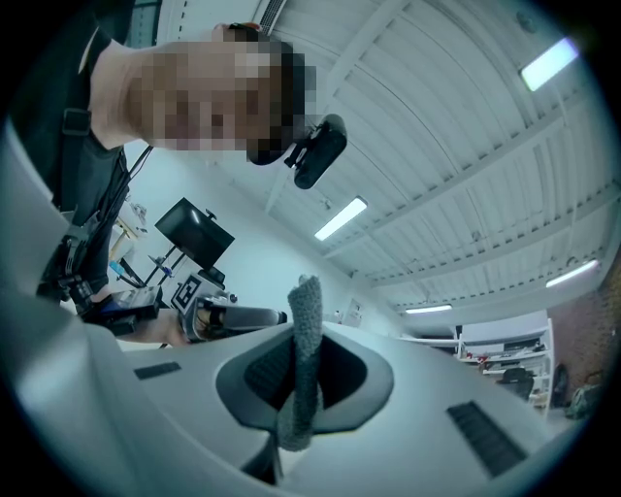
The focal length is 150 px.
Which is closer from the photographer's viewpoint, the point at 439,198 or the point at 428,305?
the point at 439,198

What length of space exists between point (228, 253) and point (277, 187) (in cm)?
152.3

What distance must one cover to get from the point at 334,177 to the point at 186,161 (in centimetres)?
334.4

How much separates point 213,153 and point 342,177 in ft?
9.319

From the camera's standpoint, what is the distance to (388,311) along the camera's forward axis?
3961 millimetres

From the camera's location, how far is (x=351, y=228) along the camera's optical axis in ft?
8.754

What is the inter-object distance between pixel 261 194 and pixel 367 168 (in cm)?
212.3

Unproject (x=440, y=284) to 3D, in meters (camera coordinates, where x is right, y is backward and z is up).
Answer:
(2.909, -2.579, -0.856)

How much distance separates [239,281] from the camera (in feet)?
8.218

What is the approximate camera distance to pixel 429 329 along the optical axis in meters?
3.760

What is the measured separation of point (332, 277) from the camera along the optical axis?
3.510m

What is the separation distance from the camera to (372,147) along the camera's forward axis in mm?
1497

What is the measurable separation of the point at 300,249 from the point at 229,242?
1565mm

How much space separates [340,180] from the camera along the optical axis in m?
2.037

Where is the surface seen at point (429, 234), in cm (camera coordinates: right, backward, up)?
(188.6, -193.0, 19.1)

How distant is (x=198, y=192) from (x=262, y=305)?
2653mm

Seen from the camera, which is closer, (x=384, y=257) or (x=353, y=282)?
(x=384, y=257)

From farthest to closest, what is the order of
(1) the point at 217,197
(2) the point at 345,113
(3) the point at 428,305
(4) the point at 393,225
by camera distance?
(3) the point at 428,305 > (1) the point at 217,197 > (4) the point at 393,225 > (2) the point at 345,113

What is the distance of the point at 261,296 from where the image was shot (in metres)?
2.607

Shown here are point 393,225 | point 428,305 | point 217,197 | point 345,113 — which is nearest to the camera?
point 345,113

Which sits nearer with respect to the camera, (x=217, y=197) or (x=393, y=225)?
(x=393, y=225)

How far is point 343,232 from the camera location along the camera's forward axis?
2.839m

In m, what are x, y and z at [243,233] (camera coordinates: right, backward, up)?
(-1.348, -2.819, 0.266)
